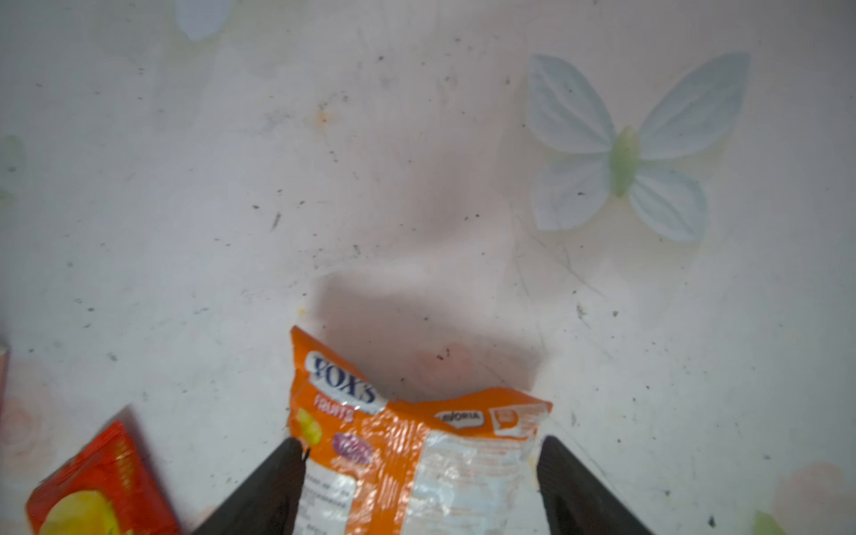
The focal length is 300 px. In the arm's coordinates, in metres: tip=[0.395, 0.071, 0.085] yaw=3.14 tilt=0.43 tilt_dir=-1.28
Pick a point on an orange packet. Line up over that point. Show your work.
Orange packet: pixel (411, 467)
Where the gripper would land: (425, 407)
Error right in the image ≈ -0.006 m
Error up in the image ≈ -0.023 m
Image right, in the arm's axes = (cos(yaw), sin(yaw)) = (cos(3.14), sin(3.14)) = (-1.000, 0.002)
Image up, in the arm's axes = (-sin(yaw), cos(yaw)) = (-0.002, -1.000)
Move = error right × image right + error up × image up = -0.006 × (-1.000, 0.002) + (-0.023) × (-0.002, -1.000) = (0.006, 0.023) m
Goal = tip + move = (0.395, 0.071) + (0.006, 0.023) = (0.401, 0.094) m
Distance to move = √(0.006² + 0.023²) = 0.024 m
Lined up to begin with (within 0.02 m)? 0.024 ≥ 0.02, so no
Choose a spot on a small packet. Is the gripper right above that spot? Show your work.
Small packet: pixel (99, 496)
Where the gripper would land: (425, 407)
Error right in the image ≈ -0.196 m
Error up in the image ≈ -0.070 m
Image right, in the arm's axes = (cos(yaw), sin(yaw)) = (cos(3.14), sin(3.14)) = (-1.000, 0.002)
Image up, in the arm's axes = (-sin(yaw), cos(yaw)) = (-0.002, -1.000)
Move = error right × image right + error up × image up = -0.196 × (-1.000, 0.002) + (-0.070) × (-0.002, -1.000) = (0.196, 0.070) m
Goal = tip + move = (0.395, 0.071) + (0.196, 0.070) = (0.591, 0.141) m
Distance to move = √(0.196² + 0.070²) = 0.208 m
Lined up (within 0.02 m)? 0.208 ≥ 0.02, so no
